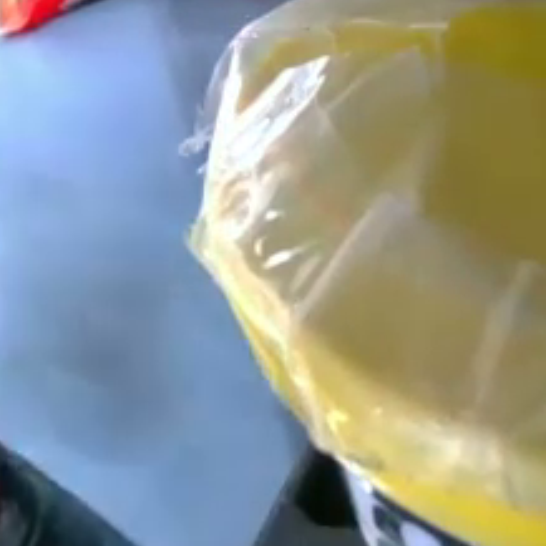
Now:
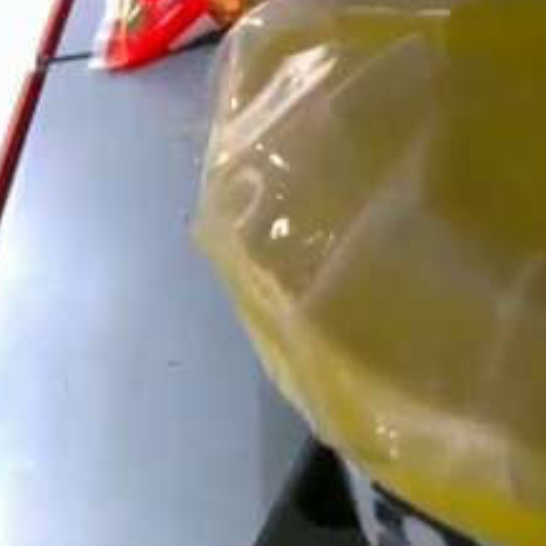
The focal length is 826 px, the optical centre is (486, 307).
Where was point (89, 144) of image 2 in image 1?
[10, 110]
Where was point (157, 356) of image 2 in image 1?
[143, 290]
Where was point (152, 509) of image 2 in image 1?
[181, 413]
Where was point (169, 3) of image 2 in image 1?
out of view
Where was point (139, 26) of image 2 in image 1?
out of view
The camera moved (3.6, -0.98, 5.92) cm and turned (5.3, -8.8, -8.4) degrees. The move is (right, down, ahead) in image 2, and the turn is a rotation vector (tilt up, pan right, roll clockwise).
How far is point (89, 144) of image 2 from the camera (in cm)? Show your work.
Match in image 1: (10, 110)
Lens distortion: small
Corrected for the turn = (10, 110) rotated by (-5.3, 8.8, 8.4) degrees = (198, 147)
Disparity in x = 198 - 89 = 109 px
Pixels from centre = 198 - 486 = -288 px
Depth = (focal length * move right - pixels from centre * move ahead) / disparity = (826 * 3.6 - (-288) * 5.92) / 109 = (2973.6 - (-1704.96)) / 109 = 4678.56 / 109 = 42.9 cm
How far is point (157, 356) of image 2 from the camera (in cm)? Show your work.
Match in image 1: (143, 290)
Lens distortion: small
Corrected for the turn = (143, 290) rotated by (-5.3, 8.8, 8.4) degrees = (284, 327)
Disparity in x = 284 - 157 = 127 px
Pixels from centre = 284 - 486 = -202 px
Depth = (focal length * move right - pixels from centre * move ahead) / disparity = (826 * 3.6 - (-202) * 5.92) / 127 = (2973.6 - (-1195.84)) / 127 = 4169.44 / 127 = 32.8 cm
